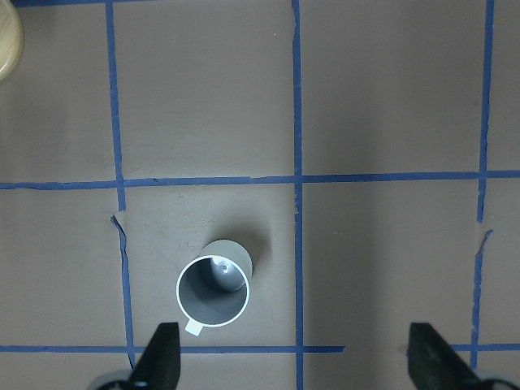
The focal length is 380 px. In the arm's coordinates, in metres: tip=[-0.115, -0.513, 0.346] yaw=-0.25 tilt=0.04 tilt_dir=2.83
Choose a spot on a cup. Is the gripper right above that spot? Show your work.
Cup: pixel (213, 292)
Where the gripper would land: (282, 212)
Offset right in the image ≈ -0.095 m
Offset up in the image ≈ -0.107 m
Image right, in the arm's axes = (cos(yaw), sin(yaw)) = (cos(-0.25), sin(-0.25)) = (0.969, -0.247)
Image up, in the arm's axes = (-sin(yaw), cos(yaw)) = (0.247, 0.969)
Move = offset right * image right + offset up * image up = -0.095 * (0.969, -0.247) + (-0.107) * (0.247, 0.969) = (-0.118, -0.080) m
Target = tip + move = (-0.115, -0.513) + (-0.118, -0.080) = (-0.233, -0.593) m
Distance to move = sqrt((-0.118)^2 + (-0.080)^2) = 0.143 m
Lined up (within 0.02 m)? 0.143 >= 0.02, so no
